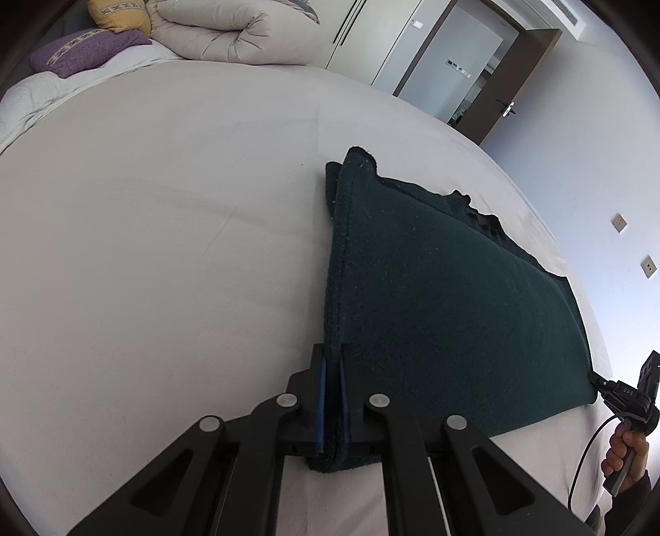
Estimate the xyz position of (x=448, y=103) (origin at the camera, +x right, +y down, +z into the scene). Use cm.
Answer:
(167.8, -256.7, 259.7)

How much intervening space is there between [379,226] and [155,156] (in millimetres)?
213

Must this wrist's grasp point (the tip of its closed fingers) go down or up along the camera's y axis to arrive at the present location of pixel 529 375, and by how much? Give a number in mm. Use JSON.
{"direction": "down", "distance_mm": 48}

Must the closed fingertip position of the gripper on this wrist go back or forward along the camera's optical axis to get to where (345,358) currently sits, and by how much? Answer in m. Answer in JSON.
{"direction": "back", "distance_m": 0.024}

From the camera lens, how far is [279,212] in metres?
0.180

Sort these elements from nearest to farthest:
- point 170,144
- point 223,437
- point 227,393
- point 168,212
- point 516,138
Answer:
point 223,437
point 227,393
point 168,212
point 170,144
point 516,138

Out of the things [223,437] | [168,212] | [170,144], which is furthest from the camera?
[170,144]

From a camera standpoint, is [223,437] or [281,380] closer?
[223,437]

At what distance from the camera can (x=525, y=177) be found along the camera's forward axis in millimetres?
1368

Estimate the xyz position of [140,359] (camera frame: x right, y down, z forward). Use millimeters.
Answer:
(-88, 34, 90)

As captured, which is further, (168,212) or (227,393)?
(168,212)

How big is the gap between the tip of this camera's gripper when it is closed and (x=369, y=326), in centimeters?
2.8

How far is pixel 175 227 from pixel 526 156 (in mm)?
2250

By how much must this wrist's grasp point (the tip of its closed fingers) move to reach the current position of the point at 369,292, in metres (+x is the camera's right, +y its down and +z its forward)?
(0.024, -0.030, 0.022)

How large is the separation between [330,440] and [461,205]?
329 millimetres

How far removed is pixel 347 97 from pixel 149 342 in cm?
72.8

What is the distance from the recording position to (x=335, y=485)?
9.1cm

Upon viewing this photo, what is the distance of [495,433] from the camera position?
13.2 centimetres

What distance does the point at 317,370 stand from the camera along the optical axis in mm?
97

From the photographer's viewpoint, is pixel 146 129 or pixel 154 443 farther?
pixel 146 129

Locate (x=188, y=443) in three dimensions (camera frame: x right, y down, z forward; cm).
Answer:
(-4.0, 4.5, 5.4)

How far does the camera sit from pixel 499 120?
1441mm

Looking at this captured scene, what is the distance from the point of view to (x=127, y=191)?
13.7 cm

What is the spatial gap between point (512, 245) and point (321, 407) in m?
0.389

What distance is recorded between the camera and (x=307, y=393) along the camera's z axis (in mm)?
84

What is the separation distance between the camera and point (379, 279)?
0.161 m

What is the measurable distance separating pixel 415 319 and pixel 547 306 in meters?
0.240
